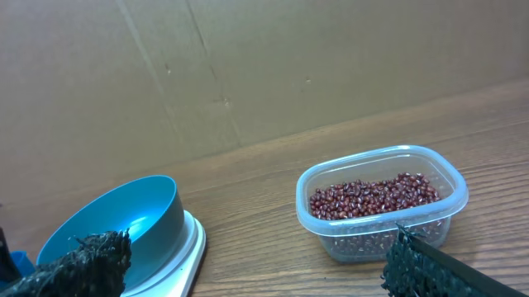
Input: Figure out the three-component gripper-frame offset to the white scale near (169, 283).
Output: 10.9 centimeters left, 20.3 centimeters down and 14.5 centimeters forward in the hand's frame.
Input: Tell me the sideways distance I'd have to cover to line up with the round blue bowl near (140, 207).
Output: It's 18.6 centimeters left.
Input: Teleop check — nudging the hand 40 centimeters forward, would it still be short of the round blue bowl near (140, 207)? Reply YES or NO.
Output: NO
